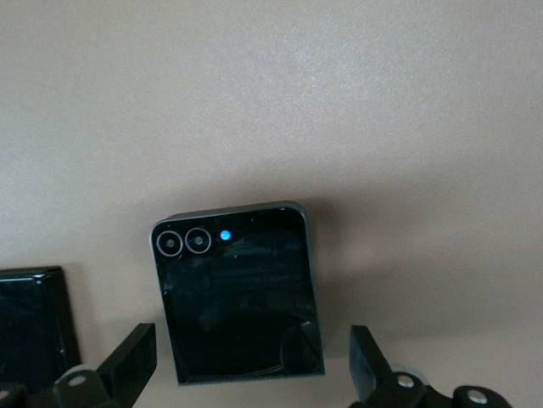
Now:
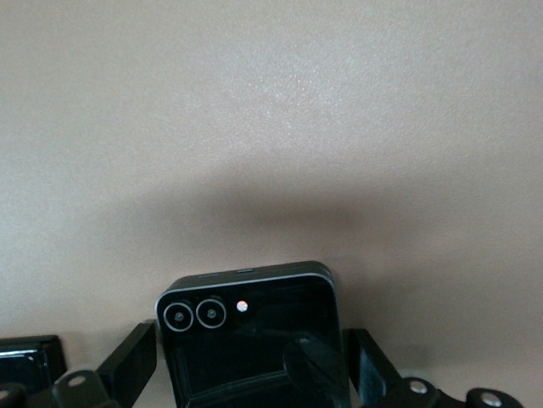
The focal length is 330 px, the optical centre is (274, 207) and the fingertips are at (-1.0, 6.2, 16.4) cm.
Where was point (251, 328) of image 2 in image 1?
[233, 254]
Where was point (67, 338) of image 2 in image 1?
[70, 269]
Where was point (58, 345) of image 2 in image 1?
[62, 275]
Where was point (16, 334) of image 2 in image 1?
[24, 264]
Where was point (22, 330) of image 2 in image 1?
[30, 261]
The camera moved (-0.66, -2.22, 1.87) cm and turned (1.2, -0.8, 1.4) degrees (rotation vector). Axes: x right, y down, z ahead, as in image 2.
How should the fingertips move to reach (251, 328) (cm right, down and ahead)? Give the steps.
Match in image 1: (233, 254)
Lens distortion: small
With the camera's turn undone = (233, 254) rotated by (-1.2, 0.8, -1.4) degrees = (239, 262)
Disparity in y = 262 - 328 = -66 px
Pixels from centre = 262 - 207 = 55 px
Depth = (focal length * move down - pixels from centre * move ahead) / disparity = (330 * (-2.22) - 55 * 1.87) / (-66) = (-732.6 - 102.85) / (-66) = -835.45 / (-66) = 12.7 cm
Right of the camera = (x - centre x) * depth / focal length = (251 - 274) * 12.7 / 330 = -0.9 cm
Down from the camera = (y - centre y) * depth / focal length = (328 - 207) * 12.7 / 330 = 4.7 cm
Offset = (right, down, depth) - fingertips = (-0.9, 4.7, 12.7) - (-1.0, 6.2, 16.4) = (0.1, -1.5, -3.7) cm
Is that point where the fingertips would close? no
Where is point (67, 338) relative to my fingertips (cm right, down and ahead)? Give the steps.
Match in image 1: (70, 269)
Lens distortion: small
With the camera's turn undone = (70, 269) rotated by (-1.2, 0.8, -1.4) degrees = (77, 281)
Disparity in y = 281 - 338 = -57 px
Pixels from centre = 281 - 207 = 74 px
Depth = (focal length * move down - pixels from centre * move ahead) / disparity = (330 * (-2.22) - 74 * 1.87) / (-57) = (-732.6 - 138.38) / (-57) = -870.98 / (-57) = 15.3 cm
Right of the camera = (x - centre x) * depth / focal length = (67 - 274) * 15.3 / 330 = -9.6 cm
Down from the camera = (y - centre y) * depth / focal length = (338 - 207) * 15.3 / 330 = 6.1 cm
Offset = (right, down, depth) - fingertips = (-9.6, 6.1, 15.3) - (-1.0, 6.2, 16.4) = (-8.6, -0.1, -1.1) cm
Is that point where the fingertips would close? no
